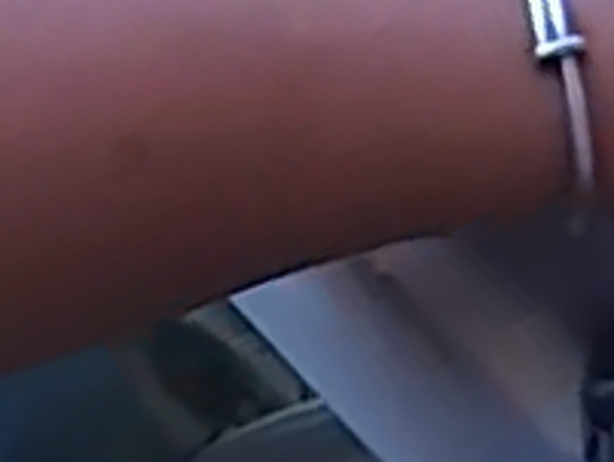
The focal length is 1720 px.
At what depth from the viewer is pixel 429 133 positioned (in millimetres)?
282

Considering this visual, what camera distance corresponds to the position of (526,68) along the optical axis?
28.2 centimetres

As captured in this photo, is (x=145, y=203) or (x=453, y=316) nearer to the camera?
(x=145, y=203)

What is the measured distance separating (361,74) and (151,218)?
0.041m

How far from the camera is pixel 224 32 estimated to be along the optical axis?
28.1cm

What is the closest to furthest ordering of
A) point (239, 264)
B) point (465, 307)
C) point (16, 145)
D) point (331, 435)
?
point (16, 145) < point (239, 264) < point (465, 307) < point (331, 435)

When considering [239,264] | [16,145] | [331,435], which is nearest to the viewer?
[16,145]

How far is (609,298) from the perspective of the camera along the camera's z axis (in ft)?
1.106

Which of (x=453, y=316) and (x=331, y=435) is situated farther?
(x=331, y=435)

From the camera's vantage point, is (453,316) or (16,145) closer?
(16,145)

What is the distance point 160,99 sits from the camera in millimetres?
274

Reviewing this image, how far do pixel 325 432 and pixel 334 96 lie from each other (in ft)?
0.935

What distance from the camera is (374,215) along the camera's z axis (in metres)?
0.302

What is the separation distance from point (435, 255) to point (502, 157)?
0.173ft

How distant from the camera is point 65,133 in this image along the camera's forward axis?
27.1 cm

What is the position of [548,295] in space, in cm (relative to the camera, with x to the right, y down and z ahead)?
(4.8, 1.3, 33.8)

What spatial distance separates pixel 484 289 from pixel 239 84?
85 mm

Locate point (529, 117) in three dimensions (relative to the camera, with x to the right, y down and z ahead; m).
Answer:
(0.037, -0.019, 0.285)

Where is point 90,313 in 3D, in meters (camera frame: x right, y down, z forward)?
(-0.037, 0.014, 0.304)

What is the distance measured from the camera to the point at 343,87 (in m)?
0.279

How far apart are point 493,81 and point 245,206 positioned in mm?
46

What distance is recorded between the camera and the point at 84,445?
0.468 metres
